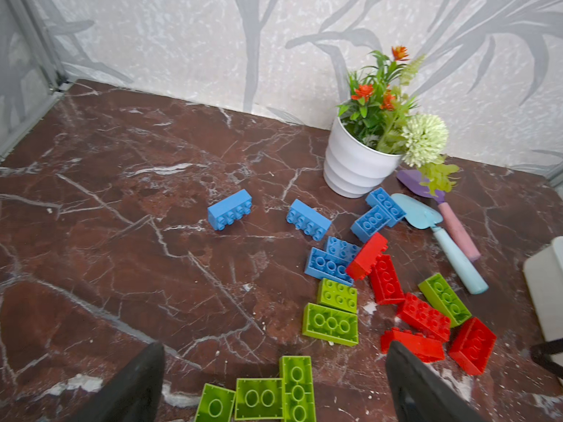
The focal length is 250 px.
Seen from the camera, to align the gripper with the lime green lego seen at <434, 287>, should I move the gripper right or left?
right
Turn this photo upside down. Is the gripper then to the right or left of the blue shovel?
right
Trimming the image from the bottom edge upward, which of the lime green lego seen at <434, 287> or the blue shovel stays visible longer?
the blue shovel
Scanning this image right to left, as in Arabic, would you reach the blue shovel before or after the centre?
before
